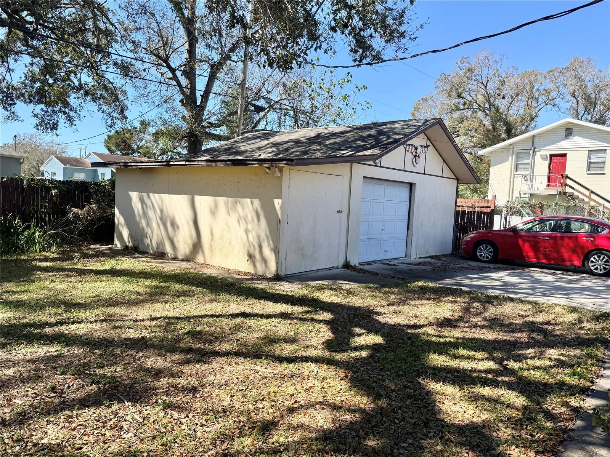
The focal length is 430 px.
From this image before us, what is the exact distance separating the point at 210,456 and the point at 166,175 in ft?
30.4

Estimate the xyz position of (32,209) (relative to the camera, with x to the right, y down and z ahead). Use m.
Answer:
(-7.80, -0.55, 12.24)

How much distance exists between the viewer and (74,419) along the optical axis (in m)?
3.19

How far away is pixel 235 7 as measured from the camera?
9945mm

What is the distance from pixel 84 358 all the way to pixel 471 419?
3.64m

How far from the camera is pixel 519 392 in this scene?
157 inches

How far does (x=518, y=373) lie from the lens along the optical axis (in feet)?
14.6

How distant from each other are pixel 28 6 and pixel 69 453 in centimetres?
1399

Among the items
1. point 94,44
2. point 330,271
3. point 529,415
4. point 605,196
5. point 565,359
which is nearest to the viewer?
point 529,415

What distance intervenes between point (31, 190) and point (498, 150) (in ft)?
87.6

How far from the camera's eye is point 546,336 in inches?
228

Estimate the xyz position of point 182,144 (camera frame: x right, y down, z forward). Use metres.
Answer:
(-6.29, -4.34, 22.00)

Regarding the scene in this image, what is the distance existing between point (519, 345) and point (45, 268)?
8716 mm

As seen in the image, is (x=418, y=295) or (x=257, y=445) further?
(x=418, y=295)

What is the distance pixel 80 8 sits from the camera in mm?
13672

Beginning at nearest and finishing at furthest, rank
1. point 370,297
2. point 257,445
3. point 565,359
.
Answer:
point 257,445 < point 565,359 < point 370,297

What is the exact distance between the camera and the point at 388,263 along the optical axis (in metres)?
11.8

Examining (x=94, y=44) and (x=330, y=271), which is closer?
(x=330, y=271)

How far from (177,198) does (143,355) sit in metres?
6.95

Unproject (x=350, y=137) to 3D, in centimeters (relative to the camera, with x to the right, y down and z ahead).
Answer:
(114, -230, 1076)

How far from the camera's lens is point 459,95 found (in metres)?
36.9

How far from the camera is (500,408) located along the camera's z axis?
365 centimetres

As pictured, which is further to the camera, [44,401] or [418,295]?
[418,295]
